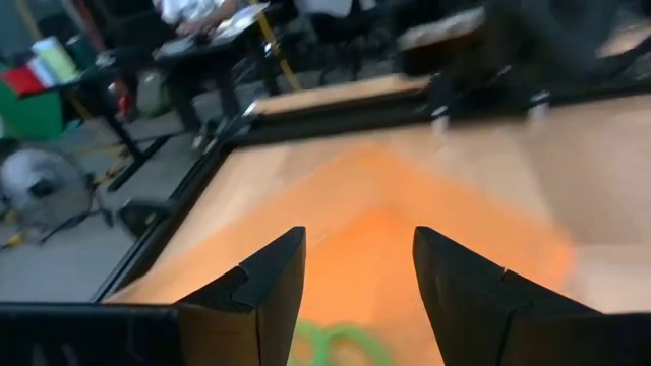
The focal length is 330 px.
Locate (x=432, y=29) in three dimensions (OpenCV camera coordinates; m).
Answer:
(0.071, -0.106, 0.222)

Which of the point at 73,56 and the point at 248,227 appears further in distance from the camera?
the point at 73,56

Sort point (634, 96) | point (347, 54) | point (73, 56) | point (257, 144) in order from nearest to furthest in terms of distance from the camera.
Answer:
1. point (634, 96)
2. point (257, 144)
3. point (73, 56)
4. point (347, 54)

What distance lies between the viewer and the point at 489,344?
6.3cm

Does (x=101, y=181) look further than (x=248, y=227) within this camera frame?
Yes

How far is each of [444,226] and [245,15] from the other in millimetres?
2027

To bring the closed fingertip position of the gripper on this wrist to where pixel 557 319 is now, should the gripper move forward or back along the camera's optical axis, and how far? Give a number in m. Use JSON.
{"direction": "back", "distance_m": 0.063}

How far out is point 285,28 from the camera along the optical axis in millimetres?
2965

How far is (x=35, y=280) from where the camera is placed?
5.789 ft

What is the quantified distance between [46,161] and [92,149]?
118.8cm

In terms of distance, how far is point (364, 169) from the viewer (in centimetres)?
30.4

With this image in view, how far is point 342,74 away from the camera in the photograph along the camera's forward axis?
2.86 metres

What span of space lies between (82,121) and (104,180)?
1.55 metres

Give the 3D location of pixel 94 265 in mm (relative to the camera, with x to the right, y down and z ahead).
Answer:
(-1243, 421, 1728)

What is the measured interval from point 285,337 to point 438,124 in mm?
365

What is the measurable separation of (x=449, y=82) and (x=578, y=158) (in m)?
0.17

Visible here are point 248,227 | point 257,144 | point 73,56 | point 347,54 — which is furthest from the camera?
point 347,54

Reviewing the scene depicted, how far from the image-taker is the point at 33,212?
1.98 meters

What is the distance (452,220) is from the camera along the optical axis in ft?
0.81

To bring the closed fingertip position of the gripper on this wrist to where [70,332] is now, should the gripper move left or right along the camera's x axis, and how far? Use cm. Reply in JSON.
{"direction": "left", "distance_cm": 3.8}

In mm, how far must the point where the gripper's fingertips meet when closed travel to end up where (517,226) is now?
137

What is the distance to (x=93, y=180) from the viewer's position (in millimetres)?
2095

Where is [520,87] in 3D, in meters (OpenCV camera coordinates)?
(0.221, -0.114, 0.377)

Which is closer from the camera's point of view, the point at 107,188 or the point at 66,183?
the point at 66,183

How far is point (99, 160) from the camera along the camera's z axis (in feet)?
9.04

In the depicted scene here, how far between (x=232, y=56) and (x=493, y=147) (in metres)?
2.01

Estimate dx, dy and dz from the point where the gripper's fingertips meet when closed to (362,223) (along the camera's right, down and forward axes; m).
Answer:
(0.022, 0.016, 0.204)
